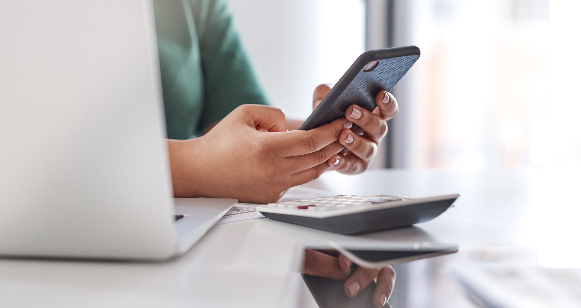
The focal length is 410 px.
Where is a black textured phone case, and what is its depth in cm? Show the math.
Pixel: (363, 83)
Endpoints: (299, 128), (416, 47)
Span in the image = √((416 − 299)² + (128 − 47)²) = 142 px
Real span ≈ 13.8 cm
Distance from the camera = focal length × real span / span in the image = 410 × 13.8 / 142 = 39.8 cm
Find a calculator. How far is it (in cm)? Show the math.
Pixel: (357, 212)
Endpoints: (256, 209), (451, 206)
Span in the image = √((451 − 256)² + (209 − 206)²) = 195 px
Real span ≈ 15.4 cm
Distance from the camera = focal length × real span / span in the image = 410 × 15.4 / 195 = 32.4 cm
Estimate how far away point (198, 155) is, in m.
0.48
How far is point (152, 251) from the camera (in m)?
0.27
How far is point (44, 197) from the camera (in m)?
0.26
